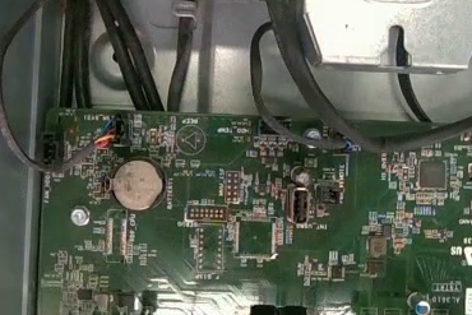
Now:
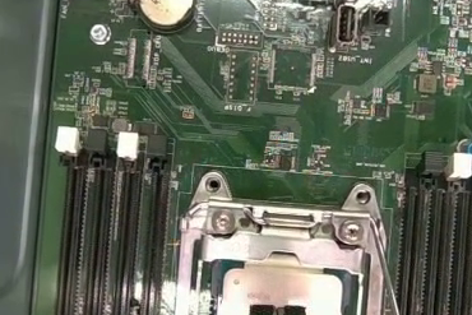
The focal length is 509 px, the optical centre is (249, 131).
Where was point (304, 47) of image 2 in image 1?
[265, 218]
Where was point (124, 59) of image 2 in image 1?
[103, 237]
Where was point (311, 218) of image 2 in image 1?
out of view
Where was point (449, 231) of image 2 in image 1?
out of view
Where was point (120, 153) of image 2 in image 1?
out of view
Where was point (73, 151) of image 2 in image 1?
out of view
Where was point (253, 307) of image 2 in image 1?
out of view
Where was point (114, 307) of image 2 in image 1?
out of view
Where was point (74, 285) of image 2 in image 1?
out of view
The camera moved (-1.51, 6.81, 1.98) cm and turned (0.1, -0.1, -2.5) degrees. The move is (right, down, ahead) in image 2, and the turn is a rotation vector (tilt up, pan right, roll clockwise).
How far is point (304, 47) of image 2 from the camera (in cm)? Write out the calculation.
In image 1: (265, 218)
Lens distortion: small
With the camera's turn undone = (265, 218) rotated by (-0.1, 0.1, 2.5) degrees = (262, 220)
Shift in y = 220 − 47 = 173 px
Pixels from centre = 220 − 131 = 89 px
Depth = (focal length × move down − pixels from centre × move ahead) ÷ shift = (509 × 6.81 − 89 × 1.98) ÷ 173 = (3466.29 − 176.22) ÷ 173 = 3290.07 ÷ 173 = 19.0 cm
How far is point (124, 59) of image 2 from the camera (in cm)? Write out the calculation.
In image 1: (103, 237)
Lens distortion: small
With the camera's turn undone = (103, 237) rotated by (-0.1, 0.1, 2.5) degrees = (99, 231)
Shift in y = 231 − 59 = 172 px
Pixels from centre = 231 − 131 = 100 px
Depth = (focal length × move down − pixels from centre × move ahead) ÷ shift = (509 × 6.81 − 100 × 1.98) ÷ 172 = (3466.29 − 198) ÷ 172 = 3268.29 ÷ 172 = 19.0 cm
